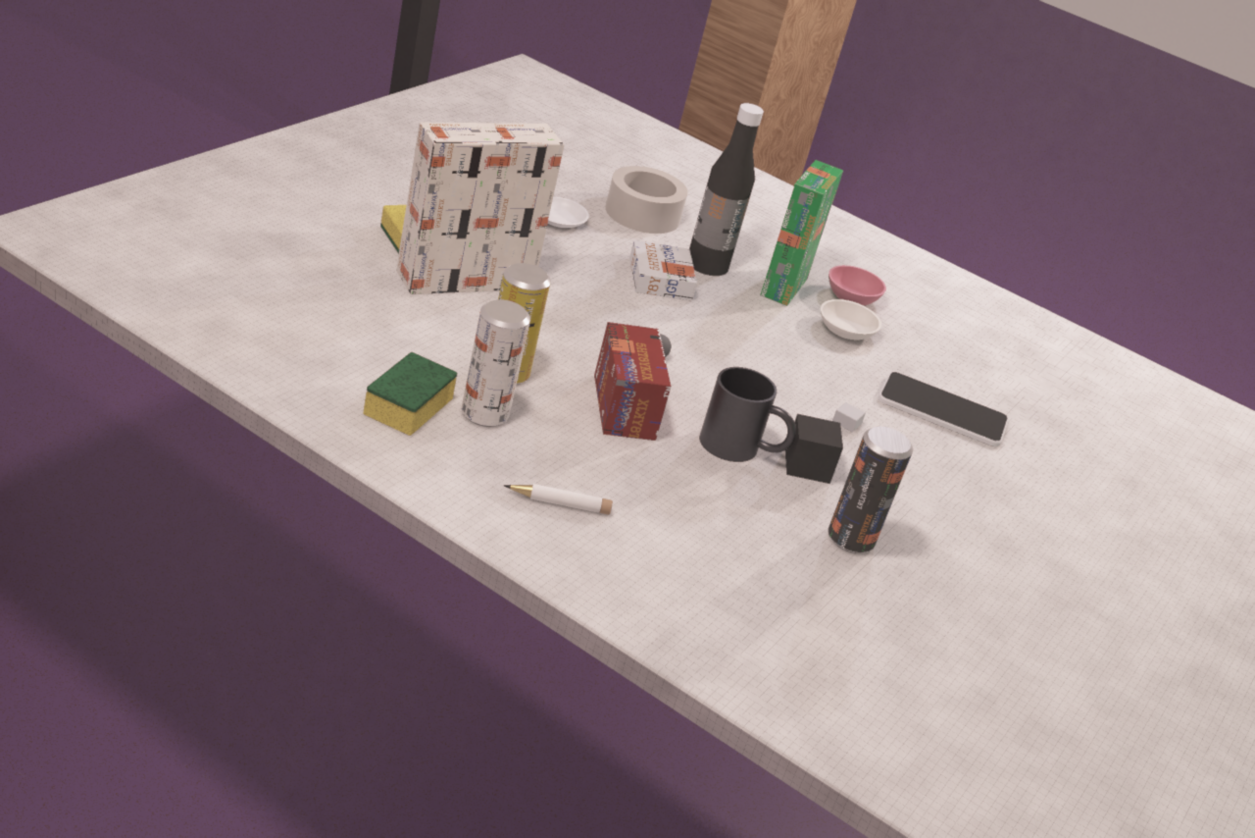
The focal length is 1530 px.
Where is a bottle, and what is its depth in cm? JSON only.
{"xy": [727, 197], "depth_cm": 199.1}
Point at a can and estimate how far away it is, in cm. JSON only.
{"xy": [870, 489], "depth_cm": 156.8}
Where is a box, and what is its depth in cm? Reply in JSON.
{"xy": [801, 232], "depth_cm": 197.5}
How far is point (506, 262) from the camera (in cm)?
187.9
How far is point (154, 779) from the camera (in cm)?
202.2
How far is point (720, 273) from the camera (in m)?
2.06
